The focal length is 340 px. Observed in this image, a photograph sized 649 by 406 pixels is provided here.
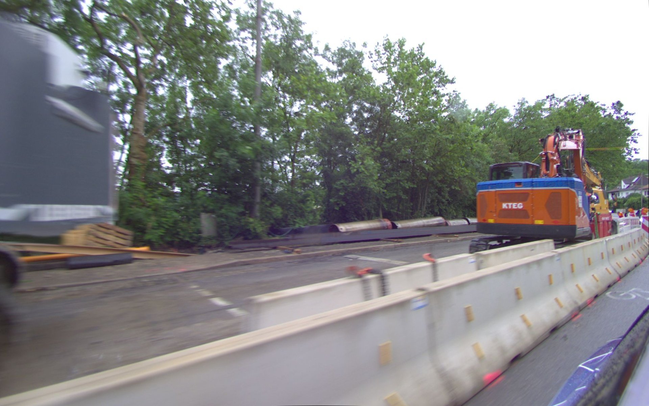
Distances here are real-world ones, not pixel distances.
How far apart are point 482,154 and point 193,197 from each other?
886 inches

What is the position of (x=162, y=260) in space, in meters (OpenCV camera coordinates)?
(-3.96, 1.46, 8.40)

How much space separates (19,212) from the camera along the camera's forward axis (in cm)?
239

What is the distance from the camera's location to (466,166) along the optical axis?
74.4ft

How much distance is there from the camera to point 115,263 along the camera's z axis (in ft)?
25.7

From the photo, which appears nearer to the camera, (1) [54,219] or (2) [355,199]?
(1) [54,219]

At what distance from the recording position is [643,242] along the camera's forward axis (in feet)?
34.4

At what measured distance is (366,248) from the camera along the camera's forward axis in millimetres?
11450

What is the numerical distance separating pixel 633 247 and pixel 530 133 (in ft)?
96.7

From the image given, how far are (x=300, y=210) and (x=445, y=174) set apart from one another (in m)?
11.1

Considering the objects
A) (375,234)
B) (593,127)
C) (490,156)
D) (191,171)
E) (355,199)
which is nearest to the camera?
(191,171)

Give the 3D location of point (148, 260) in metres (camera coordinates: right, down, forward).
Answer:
(-4.25, 1.45, 8.33)

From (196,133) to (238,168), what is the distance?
6.99 ft

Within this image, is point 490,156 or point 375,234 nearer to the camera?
point 375,234

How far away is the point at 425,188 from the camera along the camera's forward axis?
20169 millimetres

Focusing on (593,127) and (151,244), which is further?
(593,127)

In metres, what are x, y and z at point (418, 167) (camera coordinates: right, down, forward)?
(6.15, -1.90, 20.90)

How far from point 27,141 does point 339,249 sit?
8828mm

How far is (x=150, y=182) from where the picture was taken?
41.0 feet

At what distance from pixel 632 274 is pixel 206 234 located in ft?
38.5

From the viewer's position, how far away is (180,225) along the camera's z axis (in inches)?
437

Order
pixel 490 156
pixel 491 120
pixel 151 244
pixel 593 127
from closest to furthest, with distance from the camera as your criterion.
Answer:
pixel 151 244, pixel 490 156, pixel 491 120, pixel 593 127

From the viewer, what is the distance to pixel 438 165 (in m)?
21.2
